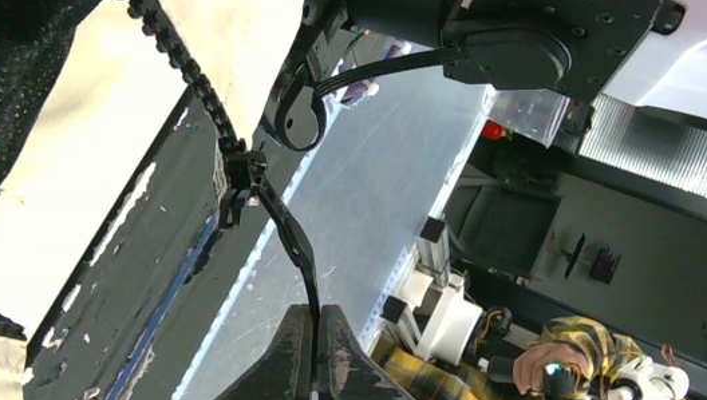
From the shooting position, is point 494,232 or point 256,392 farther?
point 494,232

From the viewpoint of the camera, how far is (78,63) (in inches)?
7.01

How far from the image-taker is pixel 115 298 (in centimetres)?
23.9

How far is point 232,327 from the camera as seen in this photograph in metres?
0.345

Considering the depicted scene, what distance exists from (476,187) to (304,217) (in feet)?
9.148

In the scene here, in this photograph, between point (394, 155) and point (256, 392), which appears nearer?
point (256, 392)

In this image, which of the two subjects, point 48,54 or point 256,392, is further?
point 48,54

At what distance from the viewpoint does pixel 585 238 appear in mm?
4387

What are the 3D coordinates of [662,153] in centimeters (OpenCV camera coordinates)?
(194.3, -28.9, 375.9)

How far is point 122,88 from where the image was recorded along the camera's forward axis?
0.201 metres

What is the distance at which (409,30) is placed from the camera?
290mm

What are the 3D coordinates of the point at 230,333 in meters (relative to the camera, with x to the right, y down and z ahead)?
(-0.076, 0.083, 0.348)

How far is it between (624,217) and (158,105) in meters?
4.581

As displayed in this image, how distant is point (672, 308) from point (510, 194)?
6.271ft

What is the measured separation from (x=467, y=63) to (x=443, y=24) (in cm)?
2.2

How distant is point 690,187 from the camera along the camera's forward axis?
3688 millimetres

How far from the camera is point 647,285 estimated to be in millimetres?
4132

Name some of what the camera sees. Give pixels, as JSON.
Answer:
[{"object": "slider", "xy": [239, 170]}]
